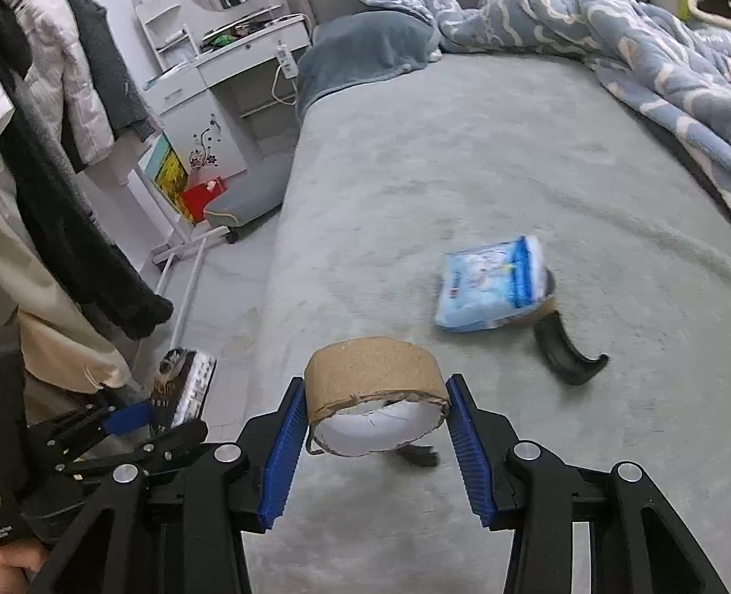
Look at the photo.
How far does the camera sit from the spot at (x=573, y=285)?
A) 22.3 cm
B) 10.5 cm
A
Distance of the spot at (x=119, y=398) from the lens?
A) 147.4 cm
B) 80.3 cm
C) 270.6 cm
B
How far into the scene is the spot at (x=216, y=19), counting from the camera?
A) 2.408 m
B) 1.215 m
B
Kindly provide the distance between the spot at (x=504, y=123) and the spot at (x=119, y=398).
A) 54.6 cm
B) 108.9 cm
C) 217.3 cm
B
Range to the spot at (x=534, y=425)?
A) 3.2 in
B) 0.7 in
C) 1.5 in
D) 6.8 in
D
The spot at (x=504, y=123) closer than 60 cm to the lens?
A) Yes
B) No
A
